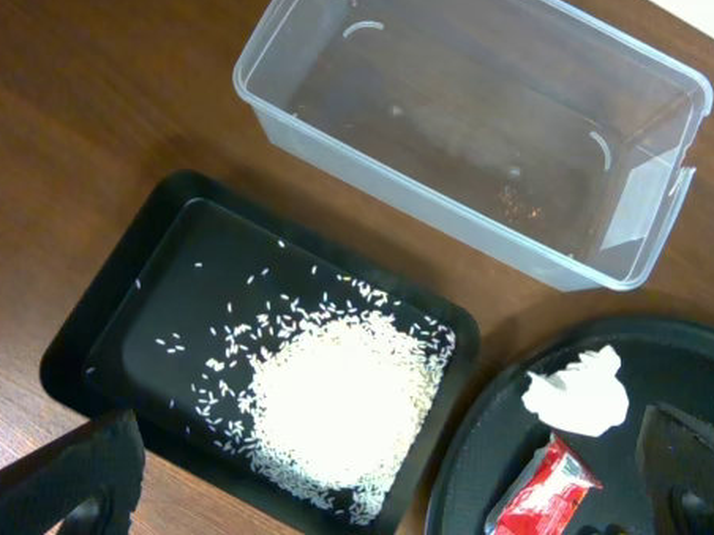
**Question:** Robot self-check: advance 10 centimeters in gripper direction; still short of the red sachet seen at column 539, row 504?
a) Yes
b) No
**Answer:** a)

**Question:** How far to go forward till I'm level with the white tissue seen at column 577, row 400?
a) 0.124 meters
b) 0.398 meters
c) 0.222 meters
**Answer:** c)

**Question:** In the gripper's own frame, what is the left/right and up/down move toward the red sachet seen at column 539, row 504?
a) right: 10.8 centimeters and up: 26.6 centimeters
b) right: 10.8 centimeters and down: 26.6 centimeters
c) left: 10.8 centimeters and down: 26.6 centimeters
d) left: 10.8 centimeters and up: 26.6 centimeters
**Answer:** b)

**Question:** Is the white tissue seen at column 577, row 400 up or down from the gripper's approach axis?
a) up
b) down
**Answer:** b)

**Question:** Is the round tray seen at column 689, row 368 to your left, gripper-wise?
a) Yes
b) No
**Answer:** b)

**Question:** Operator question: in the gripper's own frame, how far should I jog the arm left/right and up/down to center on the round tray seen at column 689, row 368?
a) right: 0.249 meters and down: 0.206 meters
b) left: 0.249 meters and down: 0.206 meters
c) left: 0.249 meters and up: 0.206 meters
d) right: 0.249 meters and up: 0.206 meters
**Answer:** a)

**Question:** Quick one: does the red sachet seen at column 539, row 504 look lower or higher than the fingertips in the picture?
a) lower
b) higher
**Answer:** a)

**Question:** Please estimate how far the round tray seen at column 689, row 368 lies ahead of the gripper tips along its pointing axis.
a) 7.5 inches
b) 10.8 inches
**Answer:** b)

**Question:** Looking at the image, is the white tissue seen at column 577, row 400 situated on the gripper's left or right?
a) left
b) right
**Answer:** b)

